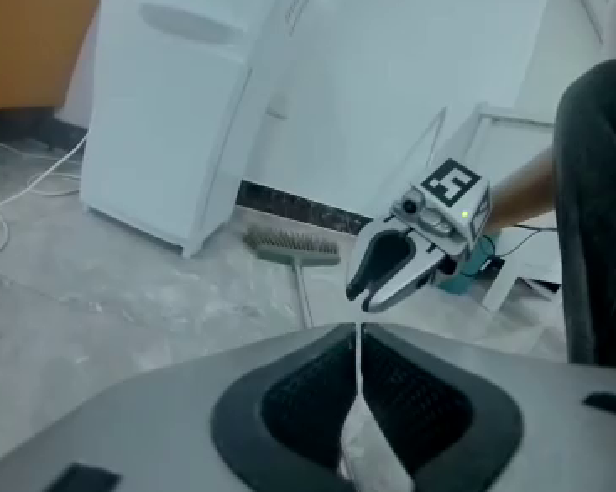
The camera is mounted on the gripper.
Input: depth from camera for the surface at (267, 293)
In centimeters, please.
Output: About 53.6 centimeters.
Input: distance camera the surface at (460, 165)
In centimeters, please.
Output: Close to 23.2 centimeters.
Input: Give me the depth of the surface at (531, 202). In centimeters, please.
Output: Depth: 26.0 centimeters.
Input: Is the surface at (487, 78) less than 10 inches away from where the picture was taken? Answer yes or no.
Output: no
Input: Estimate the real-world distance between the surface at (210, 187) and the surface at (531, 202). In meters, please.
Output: Approximately 0.539 meters.
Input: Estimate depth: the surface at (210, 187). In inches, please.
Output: 18.7 inches from the camera.
